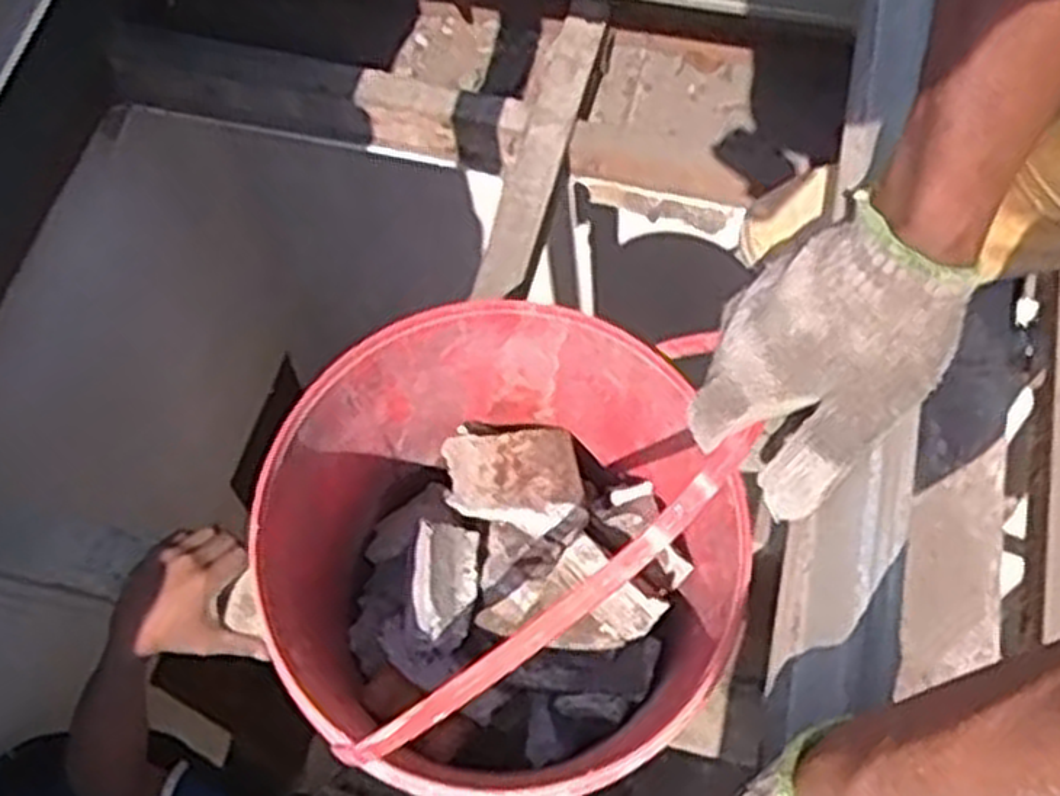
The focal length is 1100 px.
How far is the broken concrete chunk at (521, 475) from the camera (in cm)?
87.4
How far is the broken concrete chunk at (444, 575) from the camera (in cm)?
80.6
